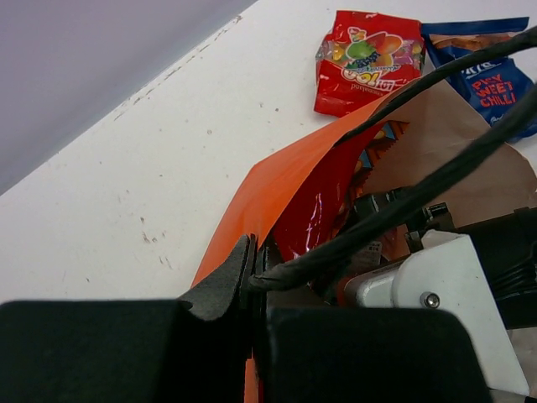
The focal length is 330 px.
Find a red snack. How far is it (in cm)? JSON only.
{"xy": [372, 54], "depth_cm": 44.4}
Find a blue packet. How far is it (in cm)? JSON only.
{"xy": [491, 86], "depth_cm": 41.8}
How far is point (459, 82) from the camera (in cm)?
42.6
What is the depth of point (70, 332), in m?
0.03
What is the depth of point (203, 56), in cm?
56.4
